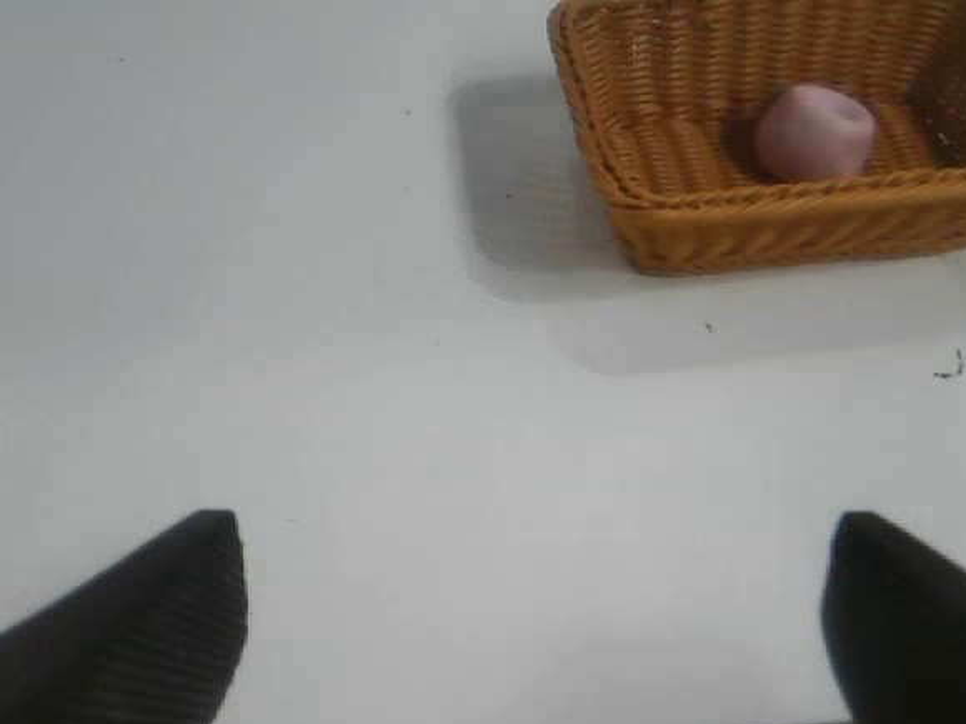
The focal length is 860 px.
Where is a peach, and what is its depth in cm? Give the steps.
Location: (813, 132)
Edges: (755, 132), (876, 132)
Size in pixels = 876 - 755 = 121 px
Actual size ≈ 6.3 cm
Depth = focal length × actual size / size in pixels = 860 × 6.3 / 121 = 44.8 cm
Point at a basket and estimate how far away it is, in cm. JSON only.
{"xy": [800, 193], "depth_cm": 36.8}
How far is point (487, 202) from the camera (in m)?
0.471
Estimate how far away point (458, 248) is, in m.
0.448
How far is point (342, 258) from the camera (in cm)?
44.1
